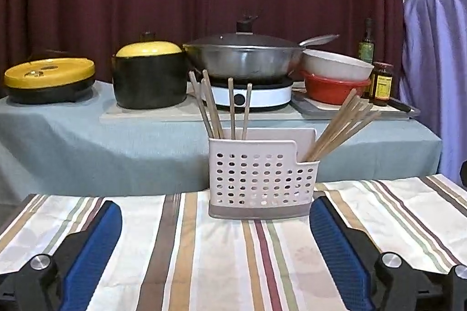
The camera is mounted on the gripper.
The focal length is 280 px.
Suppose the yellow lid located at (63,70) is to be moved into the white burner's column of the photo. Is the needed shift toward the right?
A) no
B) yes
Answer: B
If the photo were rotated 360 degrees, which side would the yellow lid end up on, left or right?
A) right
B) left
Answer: B
